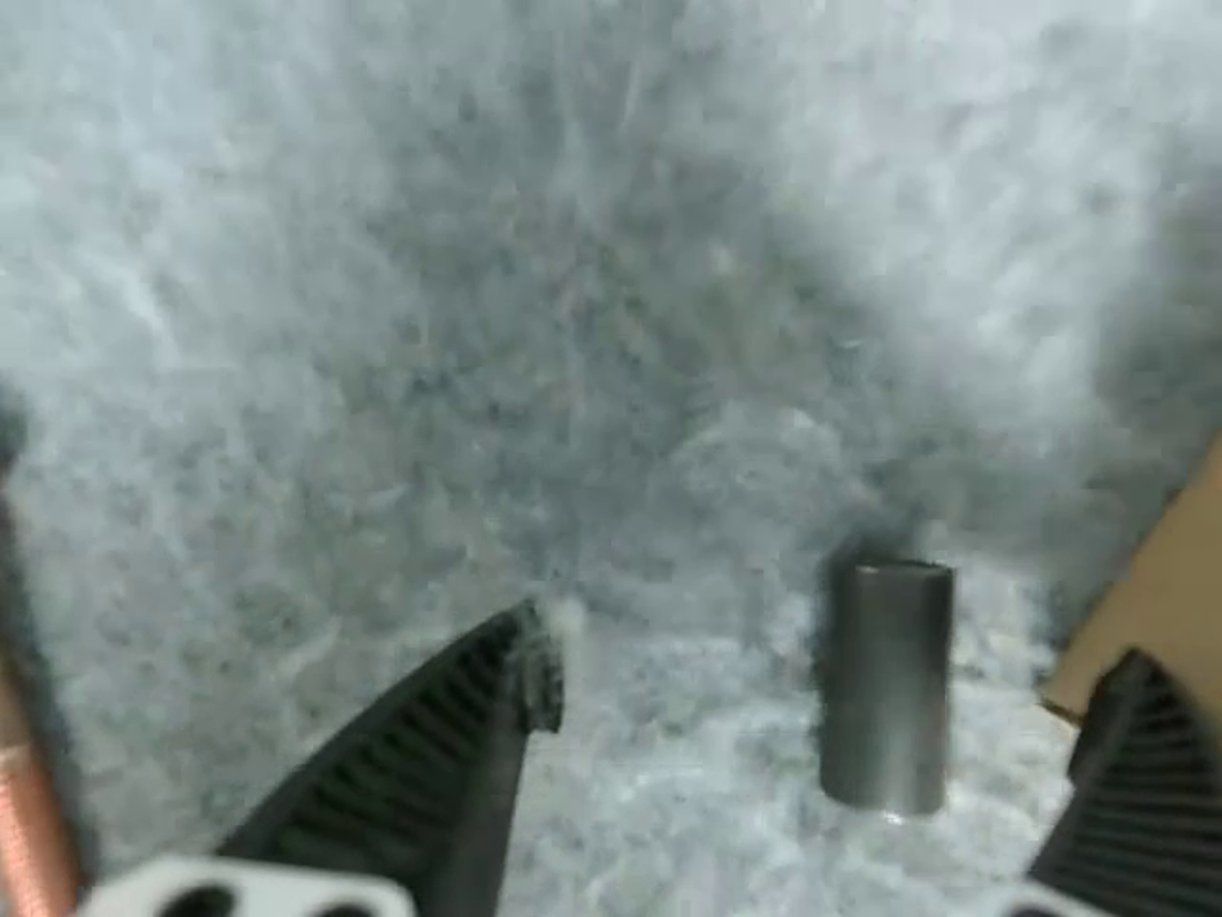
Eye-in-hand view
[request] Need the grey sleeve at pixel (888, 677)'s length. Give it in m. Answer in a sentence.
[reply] The longest visible dimension of the grey sleeve at pixel (888, 677) is 0.04 meters.
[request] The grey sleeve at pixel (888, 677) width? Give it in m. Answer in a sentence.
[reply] The grey sleeve at pixel (888, 677) is approximately 0.02 meters in width.
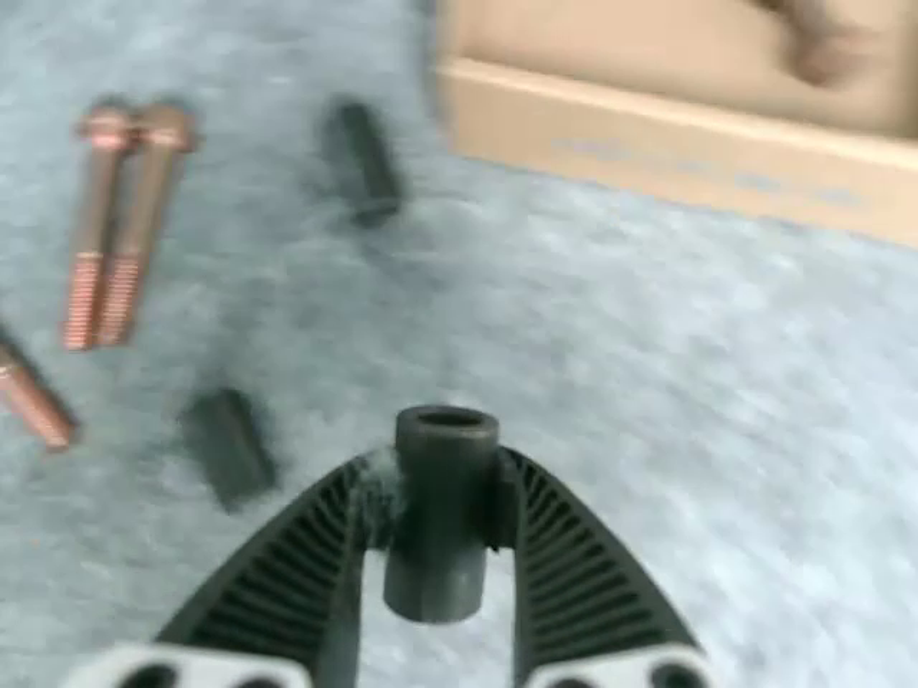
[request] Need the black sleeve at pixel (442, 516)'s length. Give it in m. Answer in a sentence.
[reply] The longest visible dimension of the black sleeve at pixel (442, 516) is 0.04 meters.
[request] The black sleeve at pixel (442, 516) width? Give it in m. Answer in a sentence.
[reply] The black sleeve at pixel (442, 516) is approximately 0.02 meters in width.
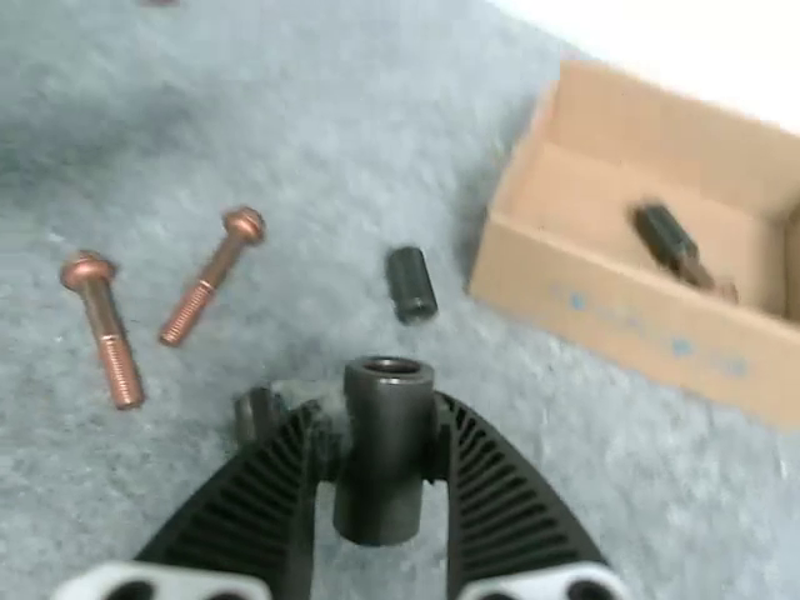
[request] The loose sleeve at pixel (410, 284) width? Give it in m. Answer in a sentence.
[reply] The loose sleeve at pixel (410, 284) is approximately 0.02 meters in width.
